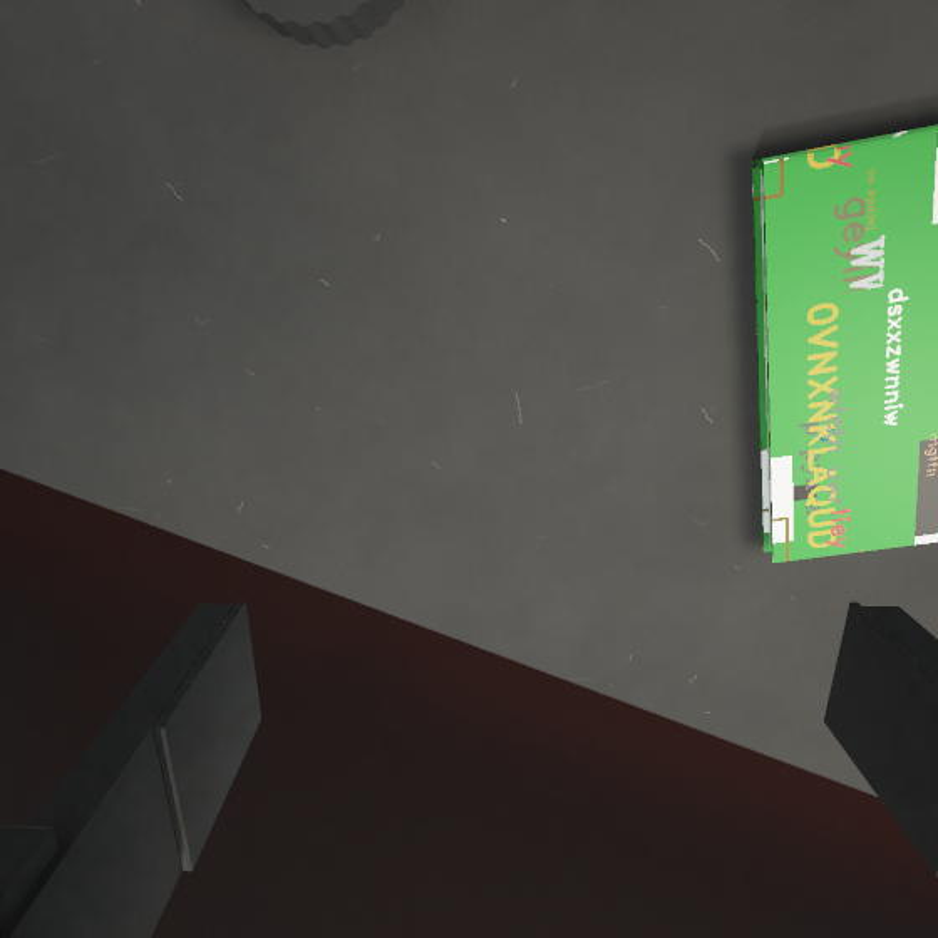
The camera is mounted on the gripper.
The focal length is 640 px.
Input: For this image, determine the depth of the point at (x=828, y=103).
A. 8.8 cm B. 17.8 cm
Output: B. 17.8 cm
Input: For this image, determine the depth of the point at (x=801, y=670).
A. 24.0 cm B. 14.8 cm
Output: A. 24.0 cm
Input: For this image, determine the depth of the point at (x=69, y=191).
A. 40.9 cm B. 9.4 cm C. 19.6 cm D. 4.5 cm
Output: C. 19.6 cm
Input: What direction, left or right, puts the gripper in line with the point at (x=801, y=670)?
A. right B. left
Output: A. right
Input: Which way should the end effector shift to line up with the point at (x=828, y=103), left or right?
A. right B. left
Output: A. right
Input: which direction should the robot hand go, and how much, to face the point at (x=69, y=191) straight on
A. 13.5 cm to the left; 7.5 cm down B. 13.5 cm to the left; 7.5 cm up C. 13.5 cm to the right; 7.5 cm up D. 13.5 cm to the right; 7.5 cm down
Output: B. 13.5 cm to the left; 7.5 cm up
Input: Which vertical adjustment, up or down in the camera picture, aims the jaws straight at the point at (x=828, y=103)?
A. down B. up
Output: B. up
